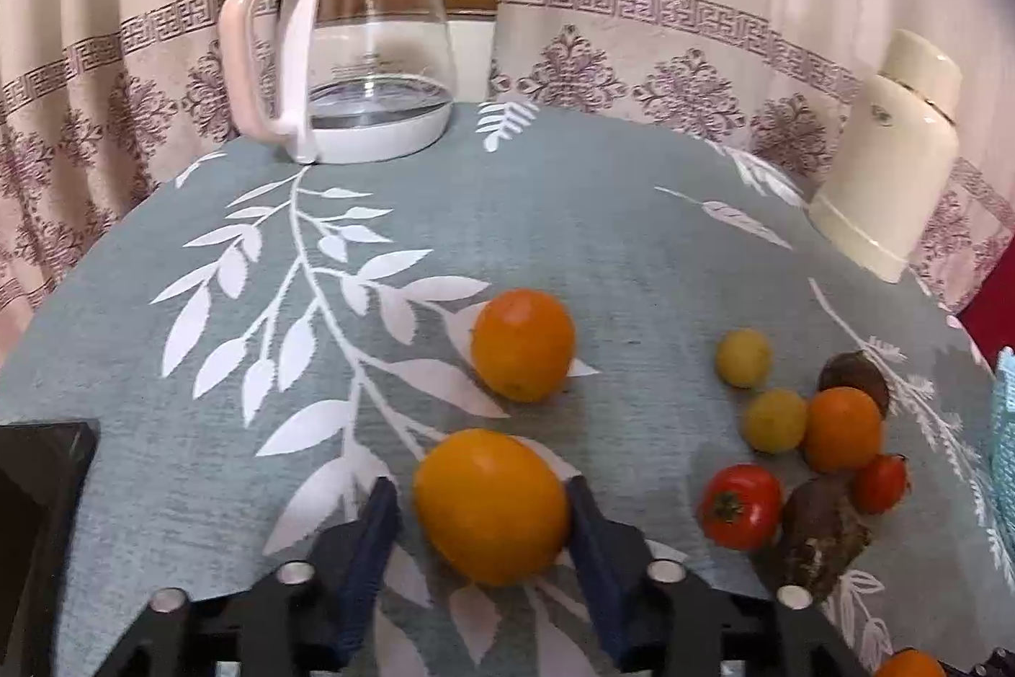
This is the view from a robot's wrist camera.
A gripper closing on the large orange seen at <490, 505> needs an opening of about 3.5 cm.
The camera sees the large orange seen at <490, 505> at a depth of 10.0 cm.
